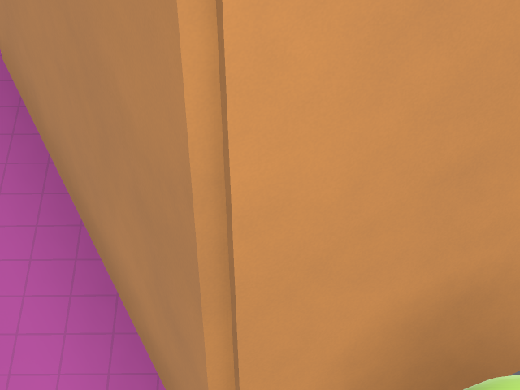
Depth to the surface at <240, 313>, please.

30.5 cm

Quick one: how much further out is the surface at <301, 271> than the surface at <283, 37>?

6.3 cm

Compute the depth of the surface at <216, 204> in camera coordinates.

27.5 cm

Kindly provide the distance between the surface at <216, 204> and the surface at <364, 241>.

5.3 cm

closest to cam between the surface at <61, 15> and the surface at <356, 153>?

the surface at <356, 153>

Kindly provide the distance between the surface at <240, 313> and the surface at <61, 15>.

11.7 cm

